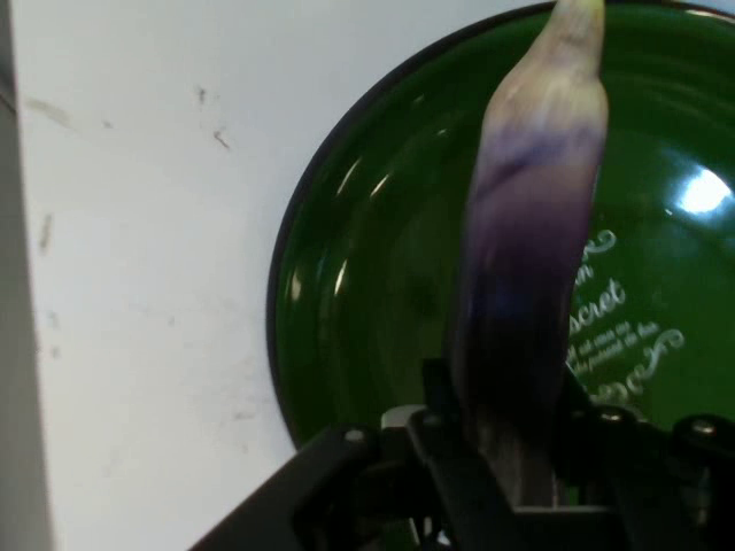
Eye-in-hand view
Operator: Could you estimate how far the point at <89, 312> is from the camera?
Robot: 31.7 centimeters.
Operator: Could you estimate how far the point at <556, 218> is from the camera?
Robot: 15.0 centimeters.
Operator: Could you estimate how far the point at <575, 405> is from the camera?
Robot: 15.0 centimeters.
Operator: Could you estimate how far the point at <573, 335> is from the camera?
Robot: 26.3 centimeters.
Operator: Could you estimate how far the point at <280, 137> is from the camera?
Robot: 28.3 centimeters.
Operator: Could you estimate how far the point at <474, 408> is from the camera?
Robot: 16.1 centimeters.
